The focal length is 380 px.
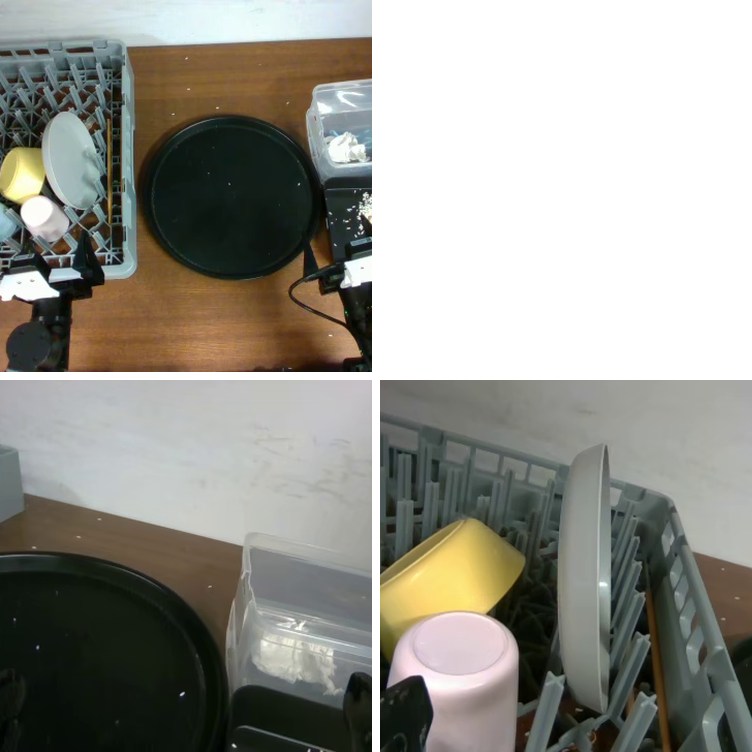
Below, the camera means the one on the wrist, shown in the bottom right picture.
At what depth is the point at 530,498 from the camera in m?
0.54

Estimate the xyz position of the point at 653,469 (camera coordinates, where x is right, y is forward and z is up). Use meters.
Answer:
(0.138, 0.578, 0.152)

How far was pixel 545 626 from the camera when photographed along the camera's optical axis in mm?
360

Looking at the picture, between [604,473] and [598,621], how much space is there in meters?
0.10

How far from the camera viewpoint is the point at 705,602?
0.29m

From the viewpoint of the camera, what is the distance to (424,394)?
577mm

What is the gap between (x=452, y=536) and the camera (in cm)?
25.9

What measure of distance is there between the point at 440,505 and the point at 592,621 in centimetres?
33.2

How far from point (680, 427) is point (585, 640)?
0.45 m

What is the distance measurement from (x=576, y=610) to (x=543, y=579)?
238mm

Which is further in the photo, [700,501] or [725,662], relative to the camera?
[700,501]

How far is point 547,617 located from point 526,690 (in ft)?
0.28

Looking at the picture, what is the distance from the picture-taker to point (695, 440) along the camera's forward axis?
0.55 meters

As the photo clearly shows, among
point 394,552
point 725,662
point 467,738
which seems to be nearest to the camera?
point 467,738

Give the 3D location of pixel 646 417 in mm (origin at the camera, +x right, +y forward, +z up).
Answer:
(119, 543, 221)

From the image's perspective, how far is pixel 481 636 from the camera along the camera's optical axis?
0.20 m

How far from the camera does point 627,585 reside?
0.38 meters

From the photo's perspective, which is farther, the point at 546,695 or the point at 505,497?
the point at 505,497

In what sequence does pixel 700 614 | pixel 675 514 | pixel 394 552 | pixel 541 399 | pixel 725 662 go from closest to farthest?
1. pixel 725 662
2. pixel 700 614
3. pixel 394 552
4. pixel 675 514
5. pixel 541 399

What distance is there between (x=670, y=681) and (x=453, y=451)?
0.41 m

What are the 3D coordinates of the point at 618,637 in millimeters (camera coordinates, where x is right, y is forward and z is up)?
(50, 352, -67)

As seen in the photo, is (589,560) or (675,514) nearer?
(589,560)

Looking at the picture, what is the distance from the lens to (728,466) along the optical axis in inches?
21.95
